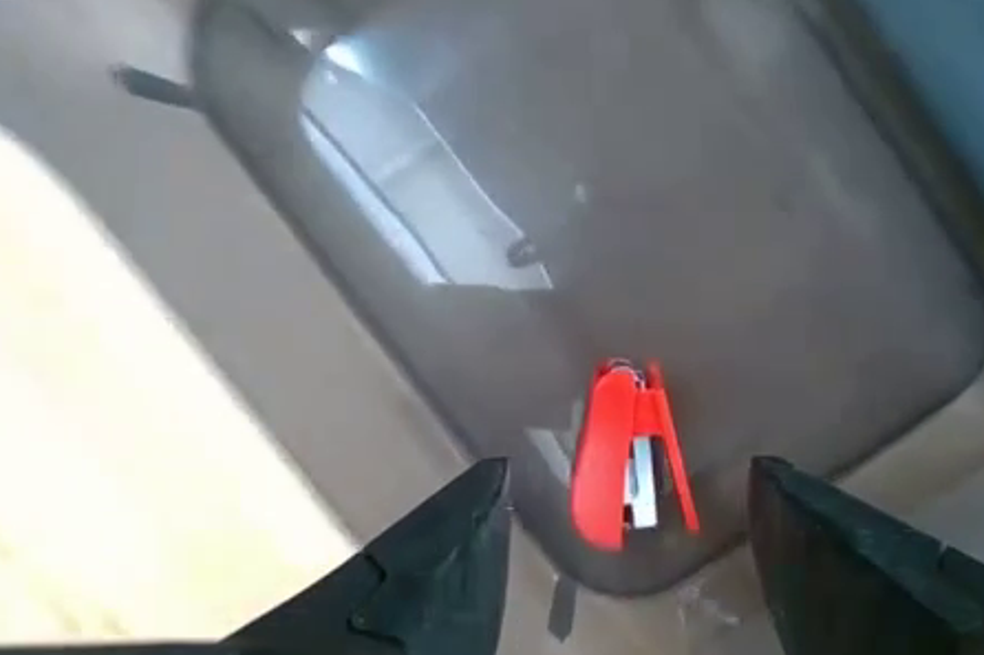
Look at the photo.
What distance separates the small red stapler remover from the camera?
14.4 cm.

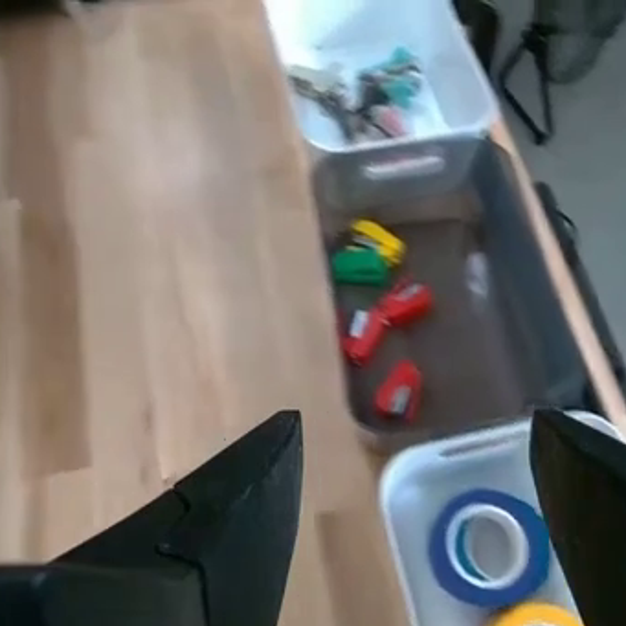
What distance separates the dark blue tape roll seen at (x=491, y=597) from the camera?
32.9 cm.

